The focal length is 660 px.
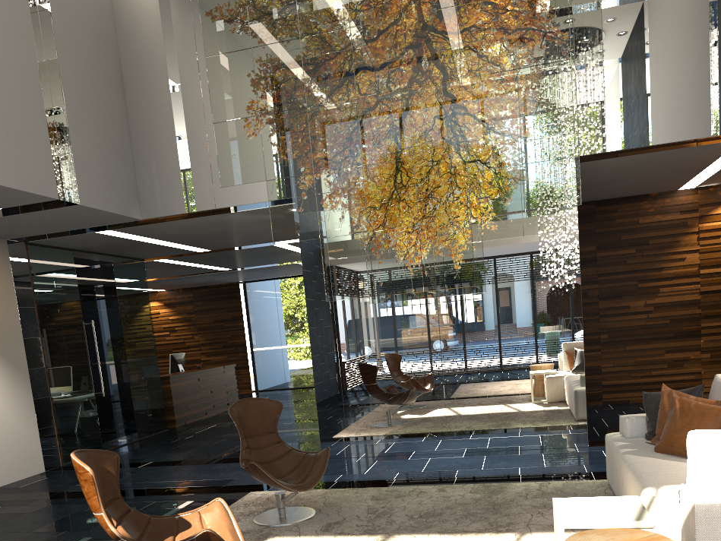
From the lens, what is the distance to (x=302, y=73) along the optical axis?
20.6 feet

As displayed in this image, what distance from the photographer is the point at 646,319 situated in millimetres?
9034

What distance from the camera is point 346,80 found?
6178 millimetres

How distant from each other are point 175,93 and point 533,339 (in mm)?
4582

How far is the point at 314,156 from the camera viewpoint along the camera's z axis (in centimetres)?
621

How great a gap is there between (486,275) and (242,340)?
35.9ft

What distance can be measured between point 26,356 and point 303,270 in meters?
3.66

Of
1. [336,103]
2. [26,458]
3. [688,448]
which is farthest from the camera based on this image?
[26,458]

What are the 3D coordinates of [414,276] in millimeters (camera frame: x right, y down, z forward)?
(478, 67, 5929)

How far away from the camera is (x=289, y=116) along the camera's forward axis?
20.6ft

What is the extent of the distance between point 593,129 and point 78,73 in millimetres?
4958

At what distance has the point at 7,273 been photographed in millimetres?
7929

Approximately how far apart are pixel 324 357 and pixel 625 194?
4.78 metres

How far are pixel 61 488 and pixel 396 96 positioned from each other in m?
5.15

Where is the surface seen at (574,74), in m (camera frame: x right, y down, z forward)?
(1.72, -1.53, 5.73)

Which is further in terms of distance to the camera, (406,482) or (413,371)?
(413,371)

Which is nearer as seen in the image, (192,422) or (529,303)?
(529,303)

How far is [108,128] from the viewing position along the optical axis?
7.30 m

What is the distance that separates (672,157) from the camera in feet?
23.1

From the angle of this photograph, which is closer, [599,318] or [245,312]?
[599,318]

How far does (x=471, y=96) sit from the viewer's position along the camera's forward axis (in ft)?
19.4

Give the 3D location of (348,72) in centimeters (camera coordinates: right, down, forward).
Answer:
(-10, -165, 618)

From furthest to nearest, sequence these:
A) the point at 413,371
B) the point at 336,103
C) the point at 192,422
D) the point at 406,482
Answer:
the point at 192,422, the point at 413,371, the point at 336,103, the point at 406,482
